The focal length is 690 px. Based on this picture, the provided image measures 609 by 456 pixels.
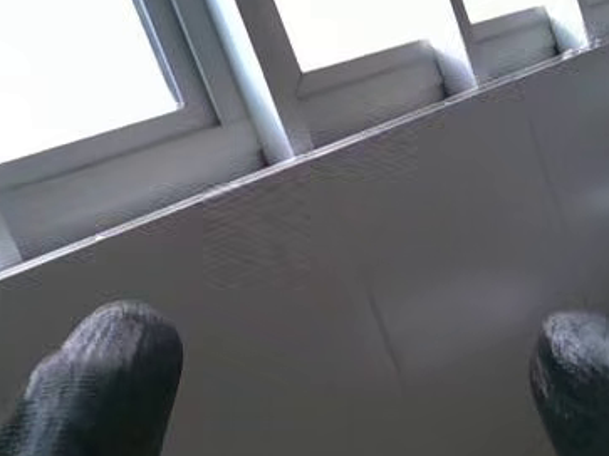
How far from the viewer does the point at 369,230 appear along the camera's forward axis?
410 millimetres

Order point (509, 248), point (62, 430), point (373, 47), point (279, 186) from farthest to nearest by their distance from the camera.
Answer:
point (373, 47) → point (509, 248) → point (279, 186) → point (62, 430)

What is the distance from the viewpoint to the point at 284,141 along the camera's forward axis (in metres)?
0.456

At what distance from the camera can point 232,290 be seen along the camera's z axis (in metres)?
0.352

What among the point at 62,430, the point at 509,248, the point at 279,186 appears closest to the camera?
the point at 62,430

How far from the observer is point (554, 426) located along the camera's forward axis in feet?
0.307

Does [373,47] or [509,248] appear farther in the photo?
[373,47]

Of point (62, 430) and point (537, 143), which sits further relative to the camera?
point (537, 143)

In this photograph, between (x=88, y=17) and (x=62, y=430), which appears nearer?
(x=62, y=430)

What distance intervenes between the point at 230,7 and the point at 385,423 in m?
0.283

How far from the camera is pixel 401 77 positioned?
1.855 ft

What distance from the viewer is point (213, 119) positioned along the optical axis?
0.469 metres

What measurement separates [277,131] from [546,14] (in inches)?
15.22

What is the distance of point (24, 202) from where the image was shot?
0.388m

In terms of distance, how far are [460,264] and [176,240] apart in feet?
0.661

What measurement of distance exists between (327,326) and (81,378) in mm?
311

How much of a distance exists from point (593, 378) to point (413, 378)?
0.344 metres

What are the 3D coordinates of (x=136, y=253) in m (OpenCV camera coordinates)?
(-0.081, 0.013, 0.328)

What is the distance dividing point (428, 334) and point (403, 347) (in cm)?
2.3

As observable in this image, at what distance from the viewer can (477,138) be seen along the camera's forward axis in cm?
47.7

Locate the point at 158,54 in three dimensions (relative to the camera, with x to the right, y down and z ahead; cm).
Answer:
(-9.8, -11.6, 46.0)

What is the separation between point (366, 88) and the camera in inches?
21.35

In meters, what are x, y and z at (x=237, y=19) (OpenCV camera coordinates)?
(-0.044, -0.136, 0.449)
